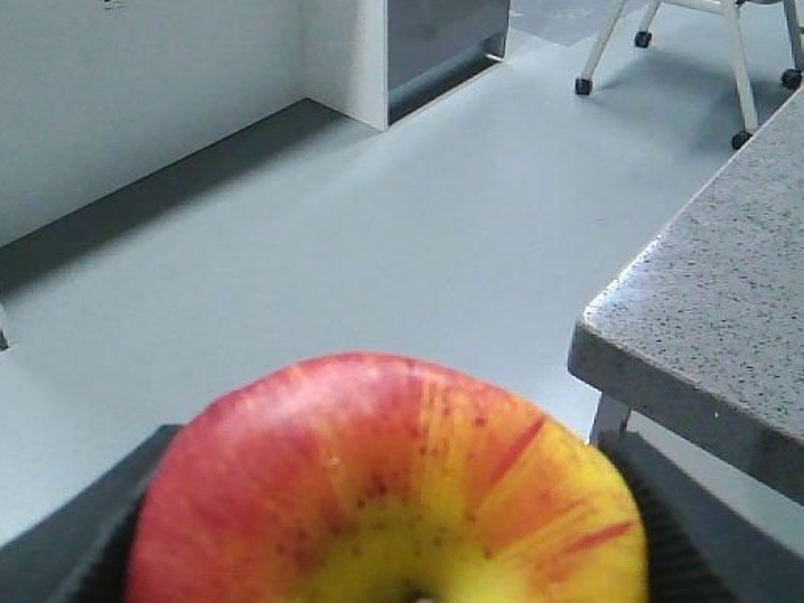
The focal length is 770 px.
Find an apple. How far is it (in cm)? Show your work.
Position in the image: (367, 521)
Endpoints: (140, 520), (639, 520)
Size in the image = 639 − 140 = 499 px
Physical size ≈ 5.8 cm
Depth = focal length × physical size ÷ size in the image = 770 × 5.8 ÷ 499 = 8.9 cm
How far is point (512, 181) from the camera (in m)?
2.054
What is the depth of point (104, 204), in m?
1.953
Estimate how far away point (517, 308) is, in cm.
167.2
